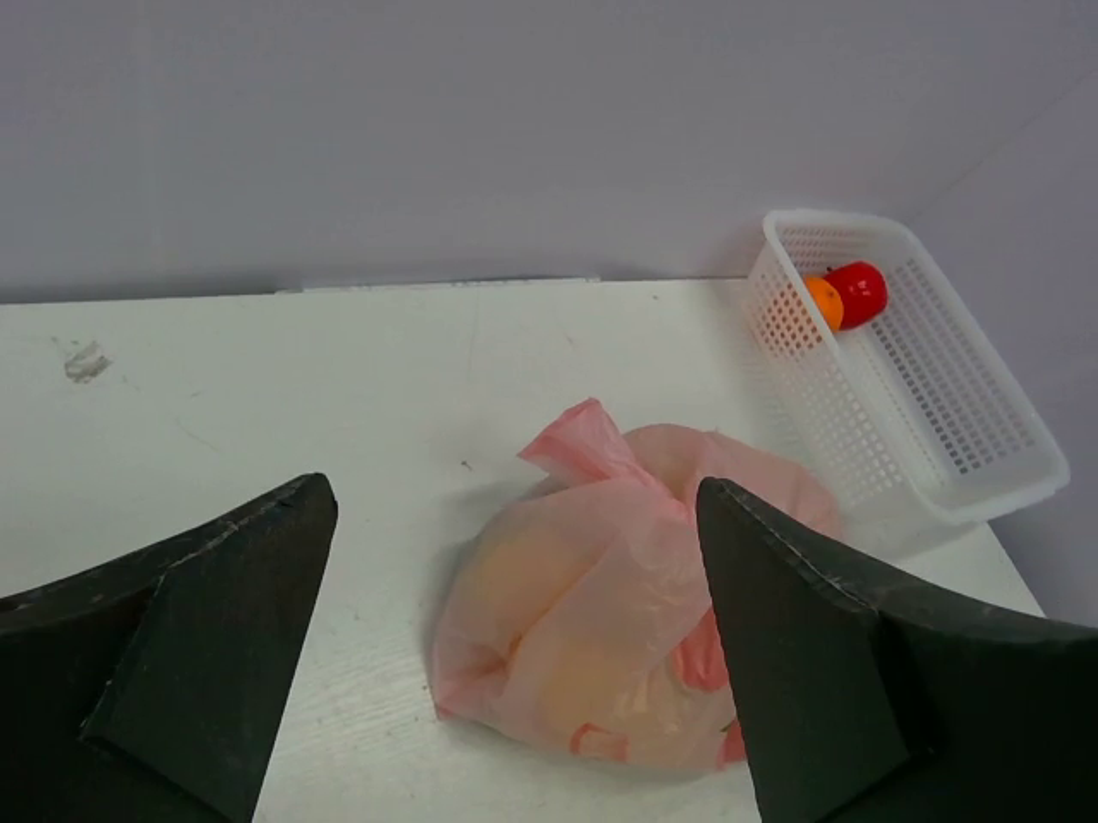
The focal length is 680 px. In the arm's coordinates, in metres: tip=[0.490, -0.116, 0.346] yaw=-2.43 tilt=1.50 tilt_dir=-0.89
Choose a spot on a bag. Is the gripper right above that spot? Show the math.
Bag: pixel (577, 642)
Where the gripper would land: (307, 731)
Gap right in the image ≈ 0.124 m
Gap up in the image ≈ 0.040 m
Image right, in the arm's axes = (cos(yaw), sin(yaw)) = (cos(-2.43), sin(-2.43)) = (-0.757, -0.653)
Image up, in the arm's axes = (-sin(yaw), cos(yaw)) = (0.653, -0.757)
Move = gap right × image right + gap up × image up = 0.124 × (-0.757, -0.653) + 0.040 × (0.653, -0.757) = (-0.068, -0.111) m
Goal = tip + move = (0.490, -0.116) + (-0.068, -0.111) = (0.422, -0.227) m
Length of the move = √((-0.068)² + (-0.111)²) = 0.130 m
Lined up (within 0.02 m)? 0.130 ≥ 0.02, so no
